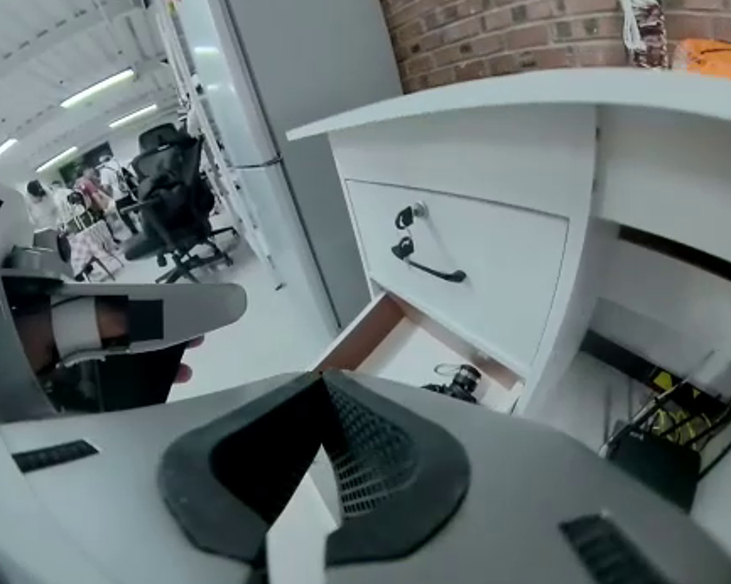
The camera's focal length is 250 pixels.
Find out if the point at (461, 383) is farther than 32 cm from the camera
Yes
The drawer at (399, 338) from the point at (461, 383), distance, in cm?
17.1 cm
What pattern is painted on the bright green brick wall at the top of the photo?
The brick wall is not bright green but reddish-brown, and no painted pattern can be seen on it.
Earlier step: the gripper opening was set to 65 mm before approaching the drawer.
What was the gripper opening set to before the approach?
65 mm
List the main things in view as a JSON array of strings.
["white desk", "drawers", "black handle", "keys", "office chair", "brick wall", "ceiling lights", "people", "gripper"]
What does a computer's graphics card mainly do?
It processes and renders the images shown on the display.
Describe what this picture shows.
A wrist or gripper camera looks at a white desk with an open lower drawer holding a dark object, with an office chair and several people in the bright room behind.
